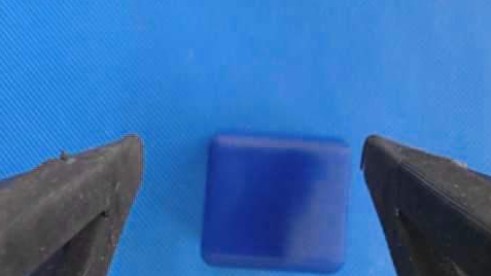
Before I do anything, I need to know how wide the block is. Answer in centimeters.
4.0 cm.
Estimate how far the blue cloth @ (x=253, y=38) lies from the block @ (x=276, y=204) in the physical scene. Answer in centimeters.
6.6 cm.
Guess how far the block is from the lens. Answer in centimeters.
18.3 cm.
